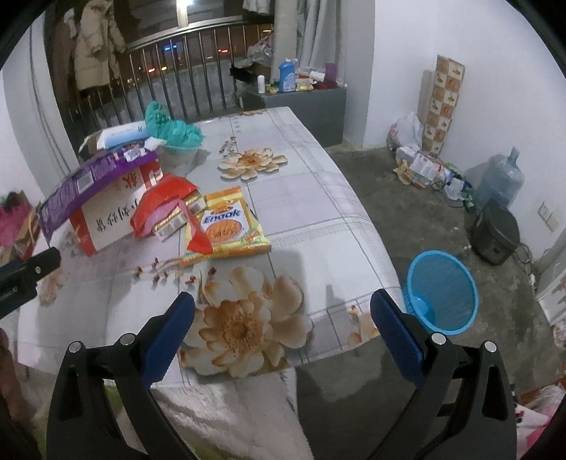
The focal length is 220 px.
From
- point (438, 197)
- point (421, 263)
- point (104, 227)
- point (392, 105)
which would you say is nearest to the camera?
point (104, 227)

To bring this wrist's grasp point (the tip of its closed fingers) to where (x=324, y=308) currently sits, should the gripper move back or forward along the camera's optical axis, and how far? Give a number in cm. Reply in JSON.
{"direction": "forward", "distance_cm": 5.0}

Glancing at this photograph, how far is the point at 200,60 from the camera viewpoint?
1592 mm

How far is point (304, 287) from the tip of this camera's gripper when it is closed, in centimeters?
6.9

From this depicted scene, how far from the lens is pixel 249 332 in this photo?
167 millimetres

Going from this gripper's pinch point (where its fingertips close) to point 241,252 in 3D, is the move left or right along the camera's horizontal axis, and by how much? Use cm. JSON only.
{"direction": "left", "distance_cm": 4.0}

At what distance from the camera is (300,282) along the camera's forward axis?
7.80 inches

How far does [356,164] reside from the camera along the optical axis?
1.174m

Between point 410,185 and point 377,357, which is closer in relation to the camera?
point 377,357

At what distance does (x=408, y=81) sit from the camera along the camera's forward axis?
3.253ft

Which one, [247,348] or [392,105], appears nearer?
[247,348]

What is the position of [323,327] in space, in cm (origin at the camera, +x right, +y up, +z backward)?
(3.6, -7.7, -16.9)

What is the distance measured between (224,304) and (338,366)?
52.0 centimetres

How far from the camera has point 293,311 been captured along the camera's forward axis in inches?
7.05

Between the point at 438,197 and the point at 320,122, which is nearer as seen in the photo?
the point at 438,197

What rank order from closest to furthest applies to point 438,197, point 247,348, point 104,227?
1. point 247,348
2. point 104,227
3. point 438,197

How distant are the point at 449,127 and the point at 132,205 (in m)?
1.700

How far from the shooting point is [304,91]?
0.964m

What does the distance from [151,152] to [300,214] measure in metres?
0.210

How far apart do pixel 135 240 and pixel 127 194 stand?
68 millimetres

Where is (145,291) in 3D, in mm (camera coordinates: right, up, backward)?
(-143, -60, -195)

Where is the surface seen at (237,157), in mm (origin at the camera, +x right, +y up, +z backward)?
(-73, 133, -356)

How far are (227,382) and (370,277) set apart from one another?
0.160 metres

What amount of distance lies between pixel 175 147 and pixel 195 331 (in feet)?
0.833

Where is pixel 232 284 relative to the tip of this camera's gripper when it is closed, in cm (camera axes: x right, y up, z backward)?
(-4.6, -1.1, -7.0)

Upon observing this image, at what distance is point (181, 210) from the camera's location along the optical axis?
0.228m

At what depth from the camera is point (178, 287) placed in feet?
0.651
